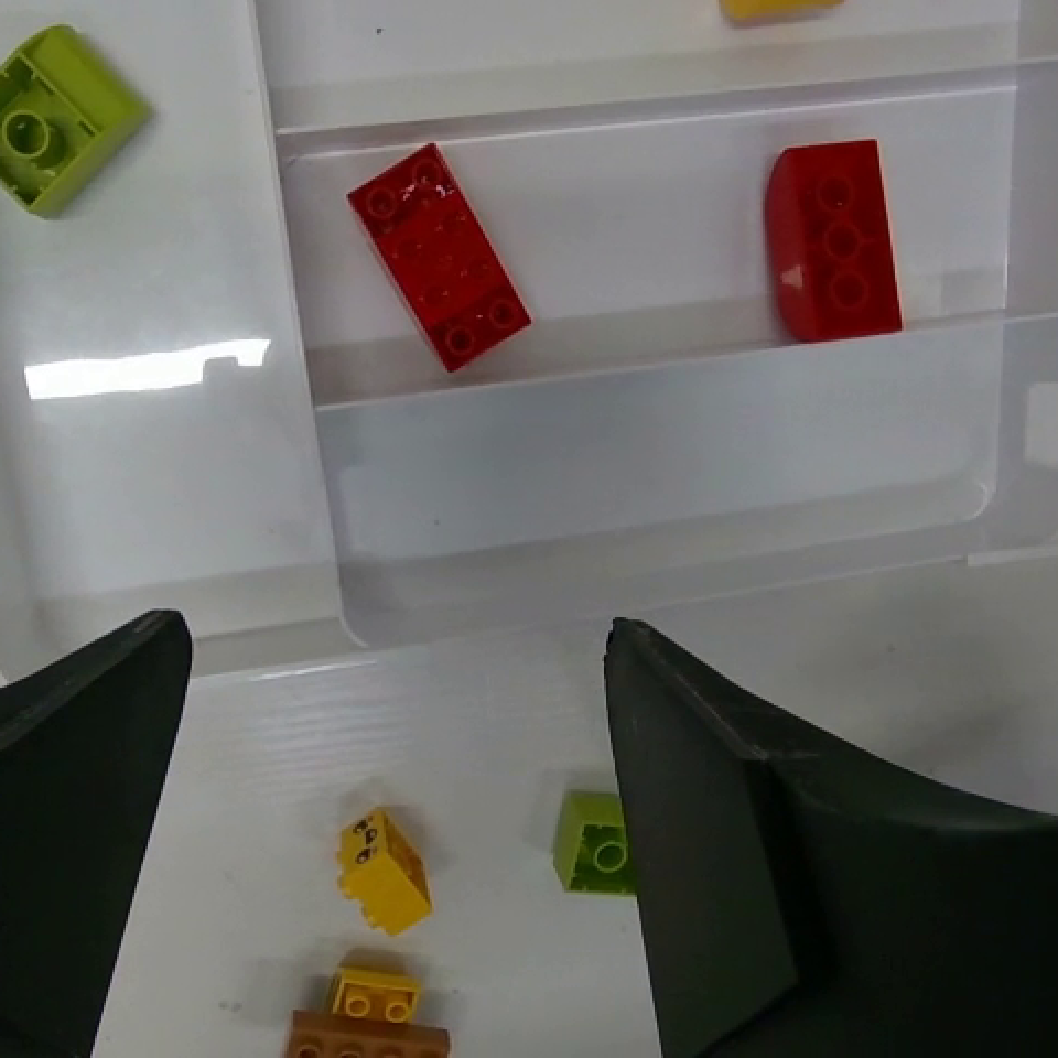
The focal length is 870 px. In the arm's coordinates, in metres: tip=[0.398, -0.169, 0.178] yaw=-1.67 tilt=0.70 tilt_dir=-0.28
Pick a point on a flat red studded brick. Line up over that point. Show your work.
Flat red studded brick: pixel (441, 254)
Going straight down, the gripper lands at: (338, 498)
Offset right in the picture: about 0.032 m
Offset up in the picture: about 0.080 m
Picture right, in the arm's axes = (cos(yaw), sin(yaw)) = (cos(-1.67), sin(-1.67)) = (-0.099, -0.995)
Picture up, in the arm's axes = (-sin(yaw), cos(yaw)) = (0.995, -0.099)
Move = offset right * picture right + offset up * picture up = 0.032 * (-0.099, -0.995) + 0.080 * (0.995, -0.099) = (0.076, -0.040) m
Goal = tip + move = (0.398, -0.169) + (0.076, -0.040) = (0.474, -0.209) m
Length of the move = sqrt(0.076^2 + (-0.040)^2) = 0.086 m
Lined up before moving (within 0.02 m)? 0.086 >= 0.02, so no
